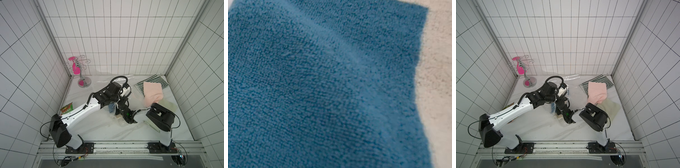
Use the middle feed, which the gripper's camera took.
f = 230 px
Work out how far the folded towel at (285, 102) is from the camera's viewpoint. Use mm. 117 mm.
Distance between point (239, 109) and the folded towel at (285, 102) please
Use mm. 24 mm.
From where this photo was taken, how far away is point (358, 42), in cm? 14.6 cm.
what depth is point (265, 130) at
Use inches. 4.3 in.
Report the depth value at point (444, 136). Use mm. 127 mm.
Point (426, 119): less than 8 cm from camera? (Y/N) N.
